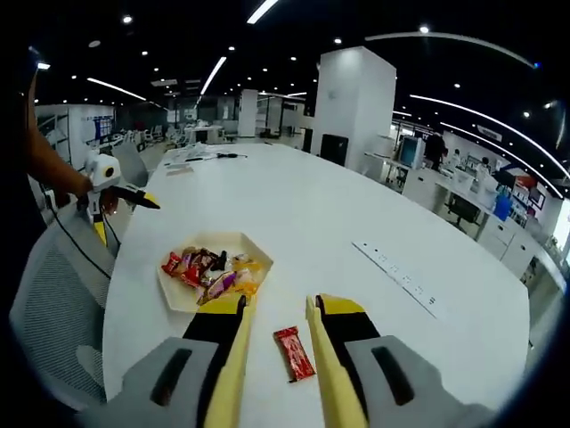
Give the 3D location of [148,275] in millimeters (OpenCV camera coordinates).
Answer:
(-268, 120, 294)

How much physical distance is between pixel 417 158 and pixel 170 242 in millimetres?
2397

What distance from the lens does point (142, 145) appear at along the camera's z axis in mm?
4906

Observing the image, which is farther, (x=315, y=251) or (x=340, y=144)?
(x=340, y=144)

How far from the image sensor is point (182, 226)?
17.81 inches

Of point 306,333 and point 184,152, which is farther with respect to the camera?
point 184,152

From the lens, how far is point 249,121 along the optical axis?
5931 mm

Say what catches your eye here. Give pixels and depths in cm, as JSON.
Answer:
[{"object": "tray", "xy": [178, 299], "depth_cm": 26.1}]

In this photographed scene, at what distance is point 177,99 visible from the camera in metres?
5.09

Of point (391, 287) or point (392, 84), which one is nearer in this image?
point (391, 287)

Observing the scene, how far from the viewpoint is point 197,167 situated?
3.142ft

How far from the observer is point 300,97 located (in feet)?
18.15

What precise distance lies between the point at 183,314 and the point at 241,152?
1.30 meters

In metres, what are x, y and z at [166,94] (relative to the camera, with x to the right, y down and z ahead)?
(-4.185, -4.373, 4.847)

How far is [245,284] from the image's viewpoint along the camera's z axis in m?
0.28

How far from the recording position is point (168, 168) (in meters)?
0.92

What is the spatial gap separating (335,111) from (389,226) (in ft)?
9.38

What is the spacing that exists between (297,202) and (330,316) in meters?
0.58
